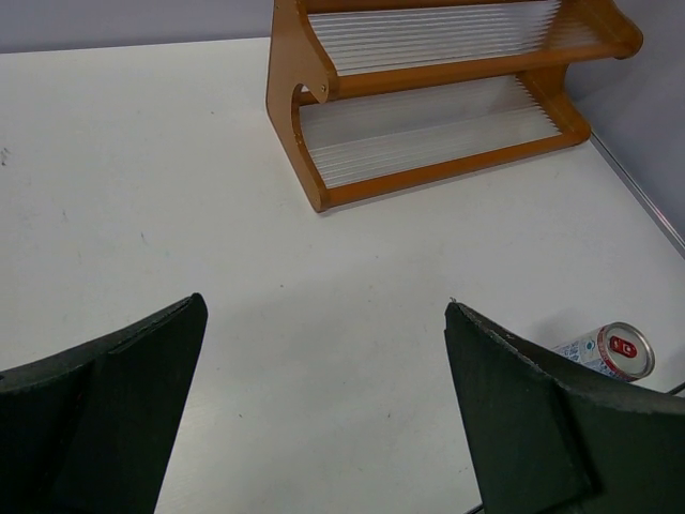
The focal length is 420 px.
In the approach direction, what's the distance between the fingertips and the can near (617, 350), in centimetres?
9.5
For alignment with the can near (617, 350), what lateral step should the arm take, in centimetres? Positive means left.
-25.1
